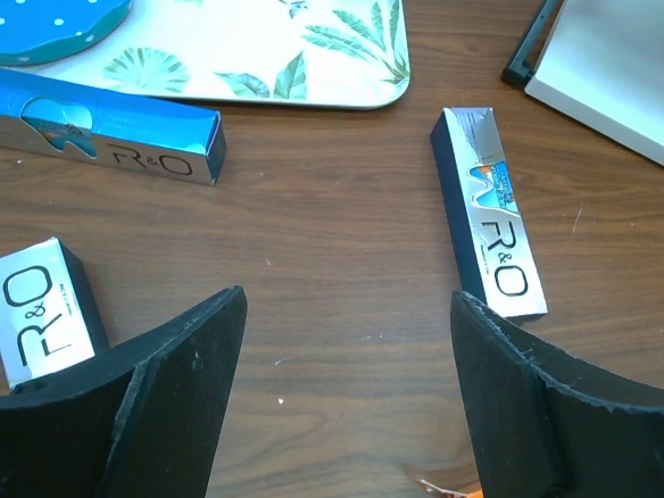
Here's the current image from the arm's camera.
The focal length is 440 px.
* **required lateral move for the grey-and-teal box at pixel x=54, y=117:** left
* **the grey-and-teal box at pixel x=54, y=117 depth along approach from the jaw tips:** 18.9 cm
